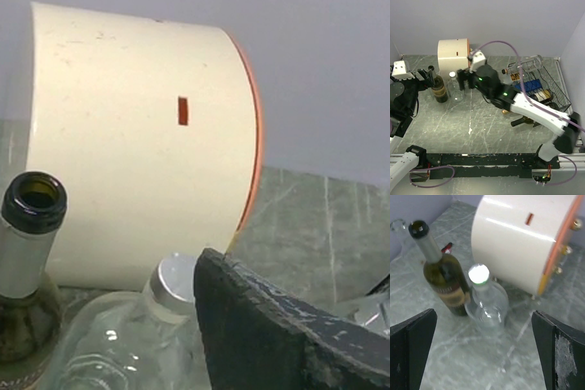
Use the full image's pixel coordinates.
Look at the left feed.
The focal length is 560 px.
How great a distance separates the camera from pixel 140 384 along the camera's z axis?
364 mm

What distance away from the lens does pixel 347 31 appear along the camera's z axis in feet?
2.229

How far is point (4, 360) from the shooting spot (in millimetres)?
293

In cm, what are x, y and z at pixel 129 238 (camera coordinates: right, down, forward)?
(-5.0, 3.2, 41.8)

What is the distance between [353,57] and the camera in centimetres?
70.7

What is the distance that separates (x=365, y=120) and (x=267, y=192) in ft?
0.498

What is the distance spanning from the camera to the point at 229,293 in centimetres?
12.4

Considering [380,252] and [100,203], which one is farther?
[380,252]

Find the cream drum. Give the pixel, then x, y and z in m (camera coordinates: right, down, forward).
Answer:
(133, 137), at (-0.043, -0.040, 0.389)

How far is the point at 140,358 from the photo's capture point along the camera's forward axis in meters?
0.356

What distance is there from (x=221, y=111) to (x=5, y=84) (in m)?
0.333

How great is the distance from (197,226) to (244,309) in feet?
1.028

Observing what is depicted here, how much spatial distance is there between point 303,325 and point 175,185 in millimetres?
310

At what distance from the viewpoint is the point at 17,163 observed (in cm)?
42.3

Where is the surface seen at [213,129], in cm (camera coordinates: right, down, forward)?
(1.1, -4.7, 41.4)

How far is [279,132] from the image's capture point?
2.535 ft

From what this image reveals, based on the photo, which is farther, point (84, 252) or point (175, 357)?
point (84, 252)

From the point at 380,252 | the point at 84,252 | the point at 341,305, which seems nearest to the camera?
the point at 84,252
